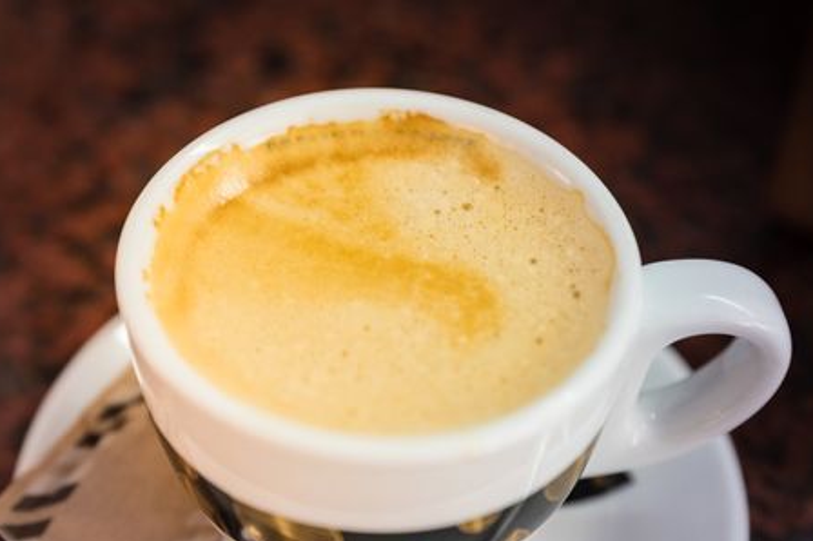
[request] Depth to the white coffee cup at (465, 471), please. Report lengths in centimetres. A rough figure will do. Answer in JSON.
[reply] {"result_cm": 26}
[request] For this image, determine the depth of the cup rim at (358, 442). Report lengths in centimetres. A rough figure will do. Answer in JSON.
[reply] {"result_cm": 26}
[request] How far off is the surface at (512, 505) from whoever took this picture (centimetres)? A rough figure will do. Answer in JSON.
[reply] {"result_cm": 28}
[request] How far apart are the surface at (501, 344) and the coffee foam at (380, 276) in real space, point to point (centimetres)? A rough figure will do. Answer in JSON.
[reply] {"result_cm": 3}
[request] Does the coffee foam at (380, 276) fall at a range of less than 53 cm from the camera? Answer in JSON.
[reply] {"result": true}
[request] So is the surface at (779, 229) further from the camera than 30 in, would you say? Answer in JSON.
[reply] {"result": false}
